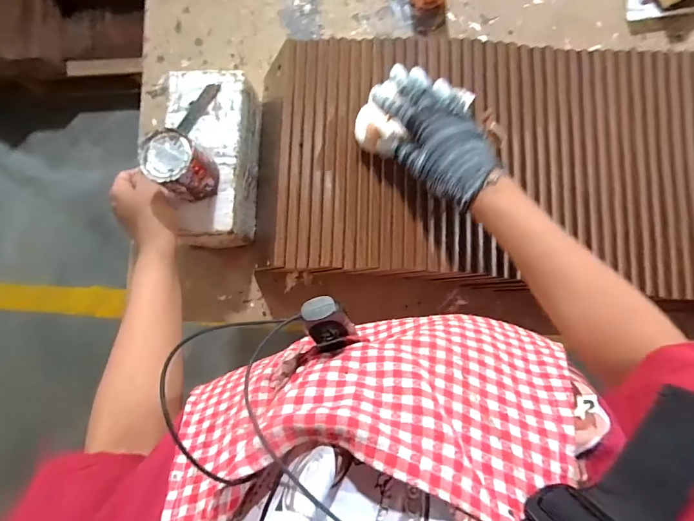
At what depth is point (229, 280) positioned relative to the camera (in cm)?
59.6

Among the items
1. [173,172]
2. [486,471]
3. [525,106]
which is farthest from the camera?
[525,106]

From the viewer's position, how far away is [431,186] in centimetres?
43.8

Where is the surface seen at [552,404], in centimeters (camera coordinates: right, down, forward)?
(10.7, 7.5, 20.7)

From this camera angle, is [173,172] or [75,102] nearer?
[173,172]

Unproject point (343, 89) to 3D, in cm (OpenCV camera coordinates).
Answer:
(-0.5, -21.9, 51.2)

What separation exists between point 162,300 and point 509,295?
1.464 feet

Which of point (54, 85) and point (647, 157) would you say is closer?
point (647, 157)

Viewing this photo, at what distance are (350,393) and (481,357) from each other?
8.0 centimetres

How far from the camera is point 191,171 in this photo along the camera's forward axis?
0.452m

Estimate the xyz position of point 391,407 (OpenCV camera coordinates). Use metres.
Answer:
(0.021, 0.071, 0.191)

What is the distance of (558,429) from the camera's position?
0.195m

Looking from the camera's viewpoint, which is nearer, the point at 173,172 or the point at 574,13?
the point at 173,172

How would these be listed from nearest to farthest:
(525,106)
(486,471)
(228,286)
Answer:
(486,471) < (525,106) < (228,286)

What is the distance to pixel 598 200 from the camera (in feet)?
1.540

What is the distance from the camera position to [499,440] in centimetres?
18.9

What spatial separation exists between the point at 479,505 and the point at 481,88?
47.3 centimetres

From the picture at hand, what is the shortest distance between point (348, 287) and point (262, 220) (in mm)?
161

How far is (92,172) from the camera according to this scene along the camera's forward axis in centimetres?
177.4

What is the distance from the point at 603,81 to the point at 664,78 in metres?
0.071

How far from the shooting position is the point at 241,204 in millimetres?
534

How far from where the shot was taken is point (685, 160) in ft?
1.561

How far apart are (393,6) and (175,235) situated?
0.490 metres
